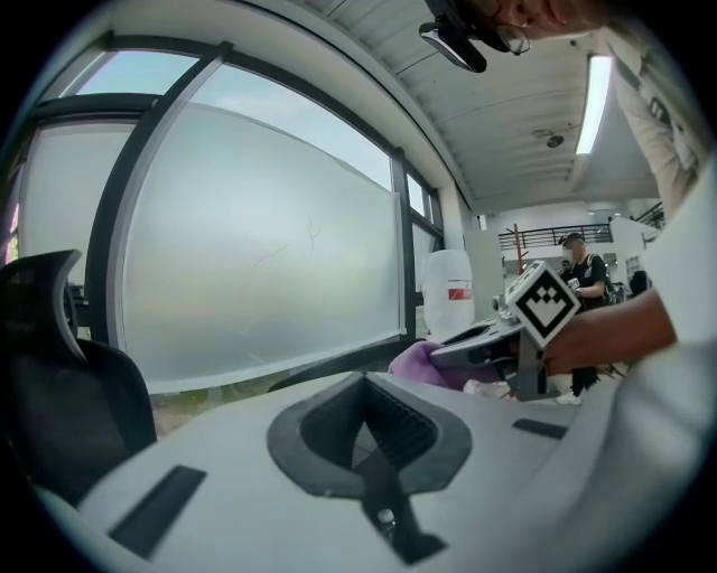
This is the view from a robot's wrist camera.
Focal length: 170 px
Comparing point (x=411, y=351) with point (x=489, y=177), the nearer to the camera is point (x=411, y=351).
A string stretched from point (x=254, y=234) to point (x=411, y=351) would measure 0.8 m.
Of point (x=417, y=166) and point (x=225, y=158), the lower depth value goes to point (x=225, y=158).
